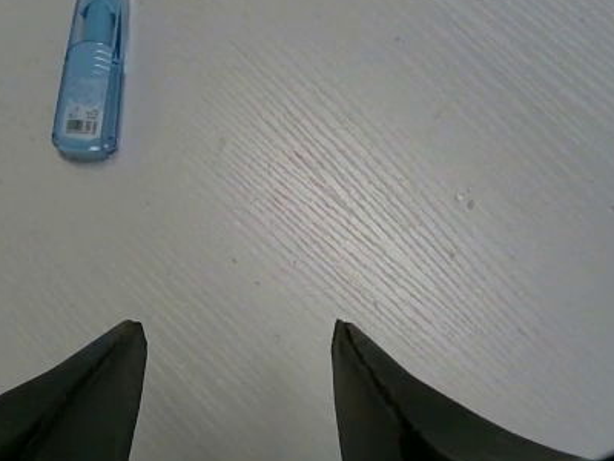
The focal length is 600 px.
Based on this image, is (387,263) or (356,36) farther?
(356,36)

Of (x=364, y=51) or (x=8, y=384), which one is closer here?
(x=8, y=384)

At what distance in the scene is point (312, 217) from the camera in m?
0.254

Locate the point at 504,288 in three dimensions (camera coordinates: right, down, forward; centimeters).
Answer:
(8.0, 2.4, 24.9)

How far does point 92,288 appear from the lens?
0.248 m

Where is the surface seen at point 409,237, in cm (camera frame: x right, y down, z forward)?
(4.2, 0.3, 25.3)

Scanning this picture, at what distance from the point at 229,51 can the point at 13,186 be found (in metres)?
0.113

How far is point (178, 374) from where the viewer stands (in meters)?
0.241

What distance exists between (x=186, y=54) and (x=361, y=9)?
0.261 ft

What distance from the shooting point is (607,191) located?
0.843 ft

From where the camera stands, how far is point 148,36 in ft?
0.888

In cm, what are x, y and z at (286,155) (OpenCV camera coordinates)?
(-0.9, -3.1, 26.0)

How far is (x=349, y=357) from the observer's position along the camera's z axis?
0.400 feet

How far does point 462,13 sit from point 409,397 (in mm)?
220

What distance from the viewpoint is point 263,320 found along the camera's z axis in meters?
0.245

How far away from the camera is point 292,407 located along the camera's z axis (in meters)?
0.238

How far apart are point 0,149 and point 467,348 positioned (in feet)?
0.715

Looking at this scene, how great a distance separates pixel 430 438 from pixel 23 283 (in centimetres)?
21.9

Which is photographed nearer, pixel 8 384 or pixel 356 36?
pixel 8 384

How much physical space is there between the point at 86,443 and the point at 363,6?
231 mm

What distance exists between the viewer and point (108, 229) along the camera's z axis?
25.3 cm
